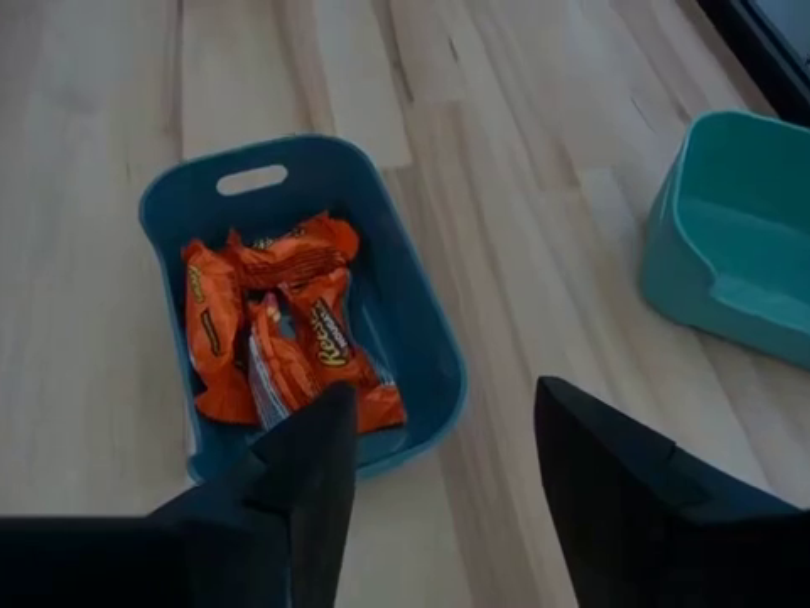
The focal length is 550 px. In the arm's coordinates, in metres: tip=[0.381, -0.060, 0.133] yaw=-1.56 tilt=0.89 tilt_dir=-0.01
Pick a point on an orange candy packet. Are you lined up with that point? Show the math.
Orange candy packet: pixel (213, 293)
Going straight down, the gripper lands at: (399, 521)
Error right in the image ≈ -0.078 m
Error up in the image ≈ 0.082 m
Image right, in the arm's axes = (cos(yaw), sin(yaw)) = (cos(-1.56), sin(-1.56)) = (0.011, -1.000)
Image up, in the arm's axes = (-sin(yaw), cos(yaw)) = (1.000, 0.011)
Move = error right * image right + error up * image up = -0.078 * (0.011, -1.000) + 0.082 * (1.000, 0.011) = (0.081, 0.079) m
New position = tip + move = (0.381, -0.060) + (0.081, 0.079) = (0.462, 0.019) m
Length of the move = sqrt(0.081^2 + 0.079^2) = 0.113 m
Lined up (within 0.02 m)? 0.113 >= 0.02, so no
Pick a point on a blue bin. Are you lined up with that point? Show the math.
Blue bin: pixel (333, 183)
Going straight down, the gripper lands at: (399, 521)
Error right in the image ≈ -0.032 m
Error up in the image ≈ 0.149 m
Image right, in the arm's axes = (cos(yaw), sin(yaw)) = (cos(-1.56), sin(-1.56)) = (0.011, -1.000)
Image up, in the arm's axes = (-sin(yaw), cos(yaw)) = (1.000, 0.011)
Move = error right * image right + error up * image up = -0.032 * (0.011, -1.000) + 0.149 * (1.000, 0.011) = (0.149, 0.034) m
New position = tip + move = (0.381, -0.060) + (0.149, 0.034) = (0.530, -0.026) m
Length of the move = sqrt(0.149^2 + 0.034^2) = 0.153 m
Lined up (within 0.02 m)? 0.153 >= 0.02, so no
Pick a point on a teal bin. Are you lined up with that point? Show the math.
Teal bin: pixel (778, 269)
Going straight down, the gripper lands at: (399, 521)
Error right in the image ≈ 0.211 m
Error up in the image ≈ 0.130 m
Image right, in the arm's axes = (cos(yaw), sin(yaw)) = (cos(-1.56), sin(-1.56)) = (0.011, -1.000)
Image up, in the arm's axes = (-sin(yaw), cos(yaw)) = (1.000, 0.011)
Move = error right * image right + error up * image up = 0.211 * (0.011, -1.000) + 0.130 * (1.000, 0.011) = (0.132, -0.210) m
New position = tip + move = (0.381, -0.060) + (0.132, -0.210) = (0.513, -0.270) m
Length of the move = sqrt(0.132^2 + (-0.210)^2) = 0.248 m
Lined up (within 0.02 m)? 0.248 >= 0.02, so no
